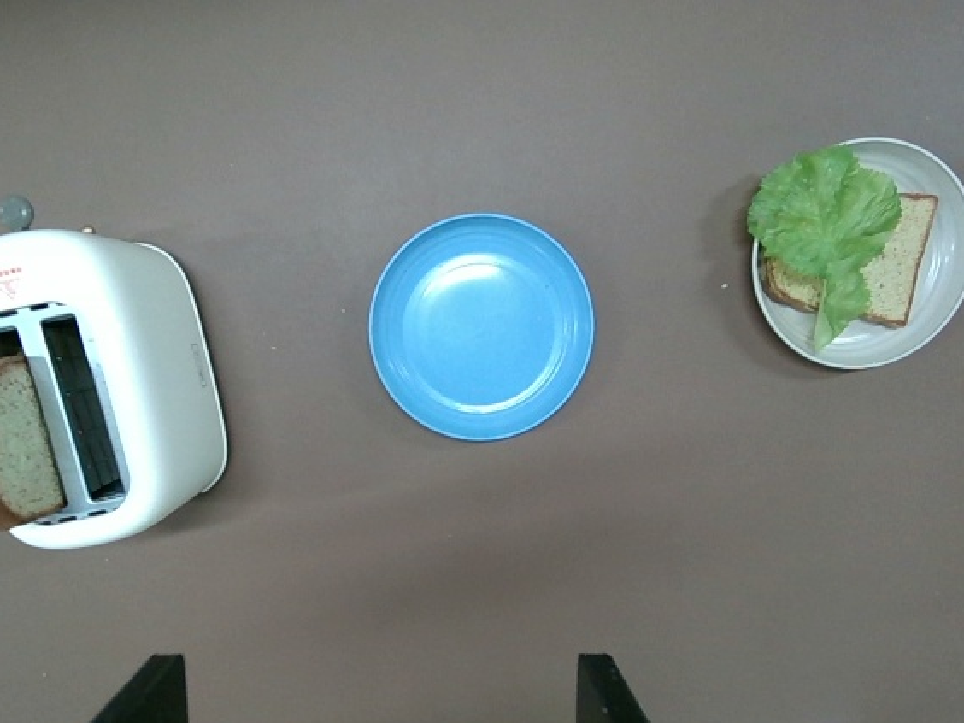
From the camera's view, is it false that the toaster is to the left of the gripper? No
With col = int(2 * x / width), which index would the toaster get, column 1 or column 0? Column 0
